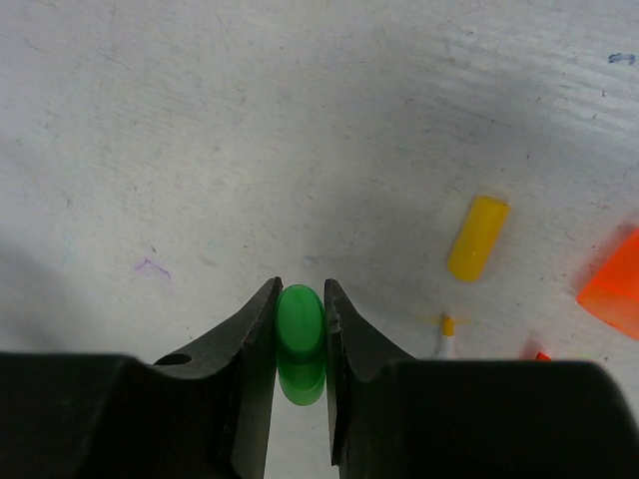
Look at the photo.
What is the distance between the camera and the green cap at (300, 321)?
12.9 cm
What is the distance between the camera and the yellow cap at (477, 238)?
14.3 cm
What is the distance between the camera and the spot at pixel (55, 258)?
25.5 cm
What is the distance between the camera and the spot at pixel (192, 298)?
21.6 cm
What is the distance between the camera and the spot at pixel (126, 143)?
20.2 cm
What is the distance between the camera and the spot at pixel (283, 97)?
16.2 cm
